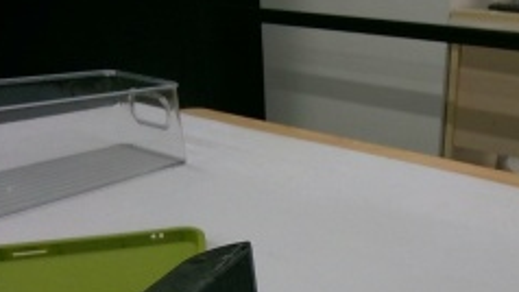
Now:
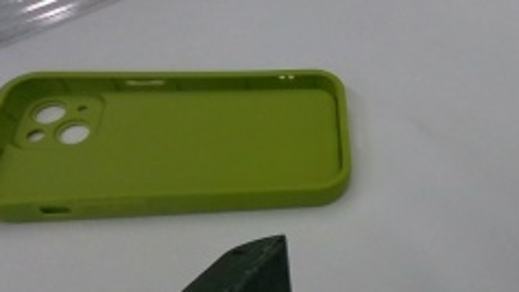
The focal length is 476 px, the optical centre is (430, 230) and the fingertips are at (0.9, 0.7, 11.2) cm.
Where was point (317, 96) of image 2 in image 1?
[182, 246]
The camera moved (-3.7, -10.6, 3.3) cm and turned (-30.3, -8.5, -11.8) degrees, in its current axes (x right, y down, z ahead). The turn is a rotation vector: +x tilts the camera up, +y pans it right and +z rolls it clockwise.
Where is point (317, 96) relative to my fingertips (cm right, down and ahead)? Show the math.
Match in image 1: (182, 246)
Lens distortion: small
Without the rotation = (182, 246) rotated by (30.3, 8.5, 11.8) degrees = (265, -70)
Parallax in y = -70 - 96 = -166 px
Pixels from centre = -70 - 230 = -300 px
Depth = (focal length * move down - pixels from centre * move ahead) / parallax = (476 * (-10.6) - (-300) * 3.3) / (-166) = (-5045.6 - (-990)) / (-166) = -4055.6 / (-166) = 24.4 cm
Right of the camera = (x - centre x) * depth / focal length = (317 - 430) * 24.4 / 476 = -5.8 cm
Down from the camera = (y - centre y) * depth / focal length = (96 - 230) * 24.4 / 476 = -6.9 cm
Offset = (right, down, depth) - fingertips = (-5.8, -6.9, 24.4) - (0.9, 0.7, 11.2) = (-6.7, -7.6, 13.2) cm
Between the fingers? no
